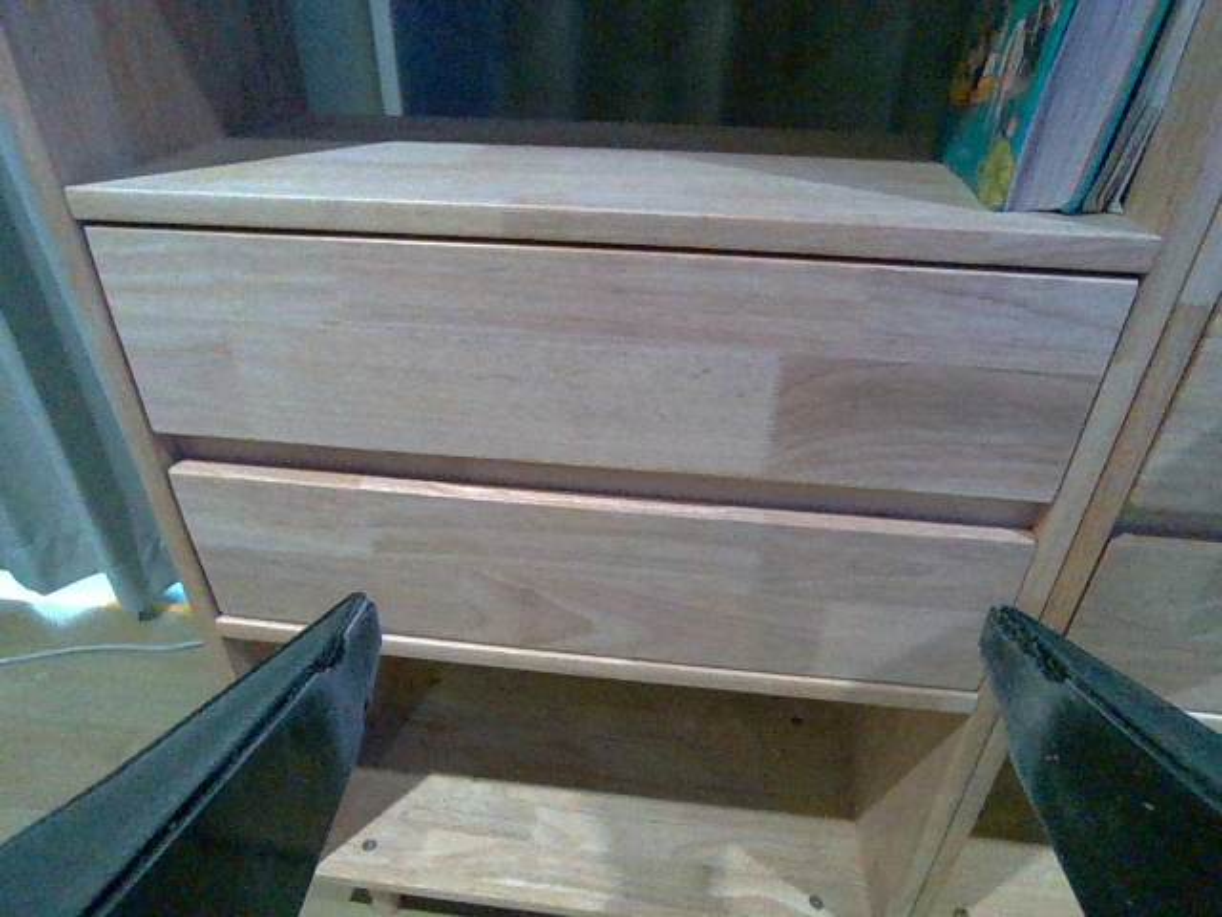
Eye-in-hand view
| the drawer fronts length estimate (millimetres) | 549 |
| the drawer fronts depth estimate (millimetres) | 417 |
